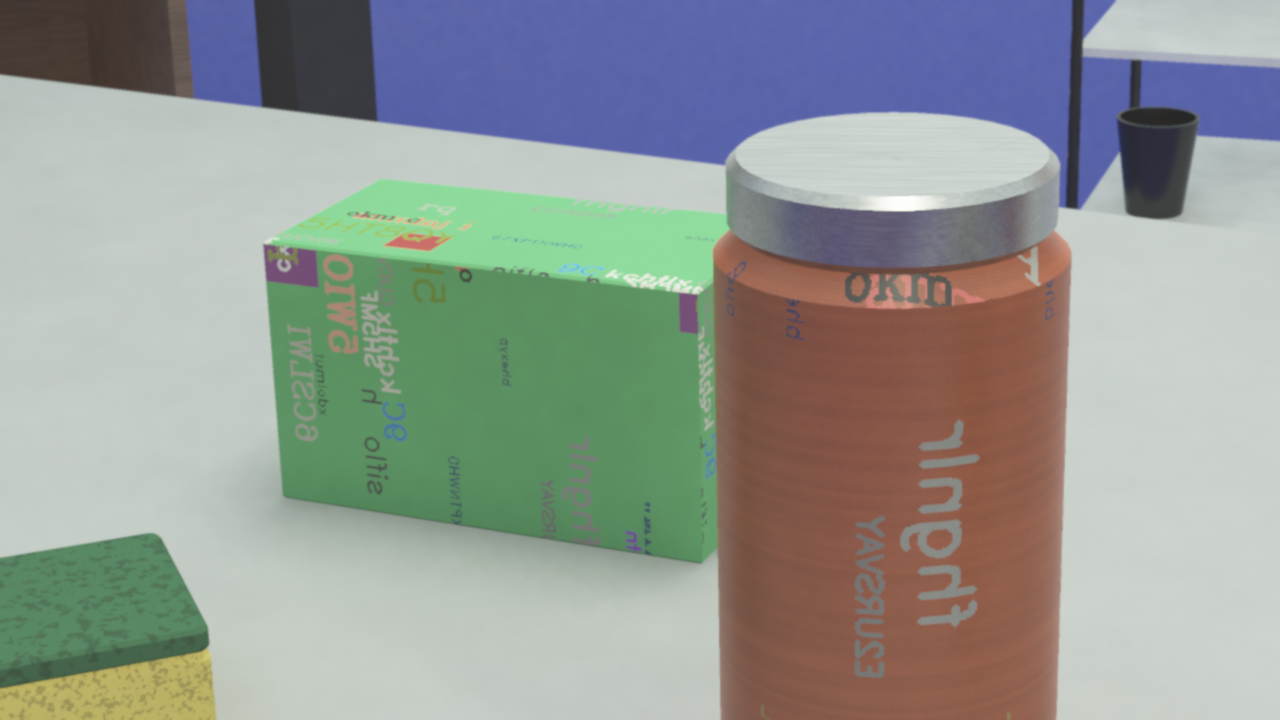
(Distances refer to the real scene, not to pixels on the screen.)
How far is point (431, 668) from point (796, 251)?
7.76 inches

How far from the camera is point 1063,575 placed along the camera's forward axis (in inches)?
26.91

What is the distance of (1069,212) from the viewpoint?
98.6 cm

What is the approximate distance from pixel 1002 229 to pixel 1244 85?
12.122 ft

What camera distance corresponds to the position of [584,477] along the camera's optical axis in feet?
2.301

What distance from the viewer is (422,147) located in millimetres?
1097

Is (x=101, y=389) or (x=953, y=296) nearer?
(x=953, y=296)

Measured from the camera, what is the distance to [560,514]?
2.324ft

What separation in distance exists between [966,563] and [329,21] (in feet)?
5.928

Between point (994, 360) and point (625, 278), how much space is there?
20.2cm

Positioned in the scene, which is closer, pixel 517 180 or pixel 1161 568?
pixel 1161 568

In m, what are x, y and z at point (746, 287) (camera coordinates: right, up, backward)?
(0.020, 0.014, -0.498)

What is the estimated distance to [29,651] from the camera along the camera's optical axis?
23.00 inches

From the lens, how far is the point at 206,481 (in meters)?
0.759

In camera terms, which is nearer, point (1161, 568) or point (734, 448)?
point (734, 448)

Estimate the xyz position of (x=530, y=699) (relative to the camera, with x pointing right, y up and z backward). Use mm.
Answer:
(-26, -81, -626)

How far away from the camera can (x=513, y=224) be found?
0.728 meters
